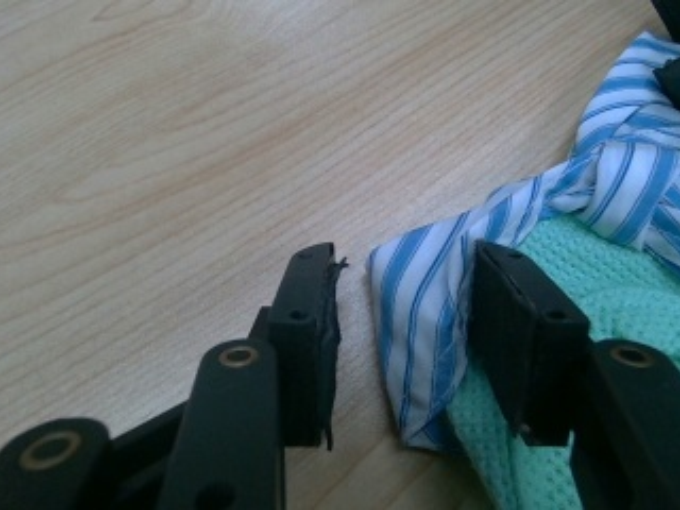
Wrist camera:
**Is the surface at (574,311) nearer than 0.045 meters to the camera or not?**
no

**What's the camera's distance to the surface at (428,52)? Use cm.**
The depth is 14.3 centimeters.

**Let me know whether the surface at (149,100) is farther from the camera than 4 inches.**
yes

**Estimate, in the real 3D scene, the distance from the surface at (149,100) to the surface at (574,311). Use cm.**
12.4 centimeters

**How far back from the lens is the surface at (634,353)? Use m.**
About 0.066 meters from the camera.

